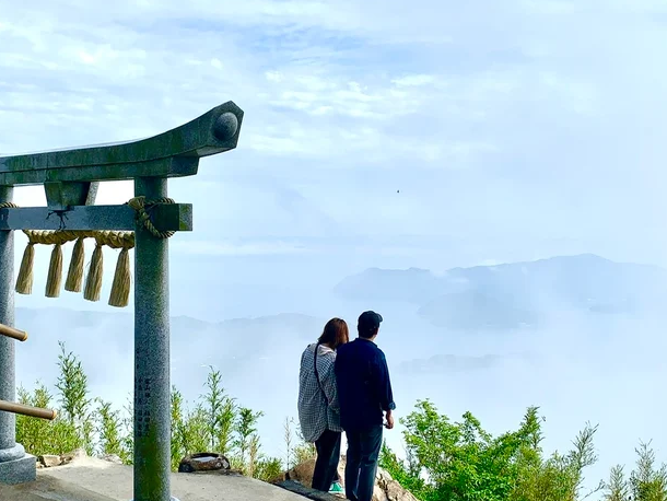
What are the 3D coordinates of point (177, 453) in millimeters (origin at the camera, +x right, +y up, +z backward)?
(-1959, -2550, -10374)

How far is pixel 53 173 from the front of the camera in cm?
738

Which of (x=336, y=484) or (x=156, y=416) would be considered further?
(x=336, y=484)

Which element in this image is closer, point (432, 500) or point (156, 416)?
point (156, 416)

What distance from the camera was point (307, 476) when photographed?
9219 mm

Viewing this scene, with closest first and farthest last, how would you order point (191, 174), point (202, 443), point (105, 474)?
point (191, 174) < point (105, 474) < point (202, 443)

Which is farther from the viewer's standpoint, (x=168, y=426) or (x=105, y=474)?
(x=105, y=474)

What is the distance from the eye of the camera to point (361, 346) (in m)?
7.63

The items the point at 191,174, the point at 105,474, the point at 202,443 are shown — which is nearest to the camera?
the point at 191,174

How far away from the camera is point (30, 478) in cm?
806

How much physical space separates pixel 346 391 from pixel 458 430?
2.31 m

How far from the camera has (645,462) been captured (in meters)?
9.21

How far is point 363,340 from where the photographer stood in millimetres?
7682

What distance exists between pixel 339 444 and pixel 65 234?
3367 millimetres

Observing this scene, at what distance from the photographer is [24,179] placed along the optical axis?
25.3 feet

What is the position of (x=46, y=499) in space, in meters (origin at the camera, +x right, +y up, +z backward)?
(-2.32, -2.01, -6.66)

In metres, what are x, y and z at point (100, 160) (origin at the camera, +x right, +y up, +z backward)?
(-1.90, 0.73, -6.79)

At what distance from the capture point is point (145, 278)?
629 cm

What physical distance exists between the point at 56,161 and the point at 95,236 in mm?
760

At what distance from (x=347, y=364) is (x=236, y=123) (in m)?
2.71

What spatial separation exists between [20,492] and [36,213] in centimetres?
248

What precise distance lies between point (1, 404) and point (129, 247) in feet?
8.88

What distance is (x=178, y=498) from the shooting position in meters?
7.83
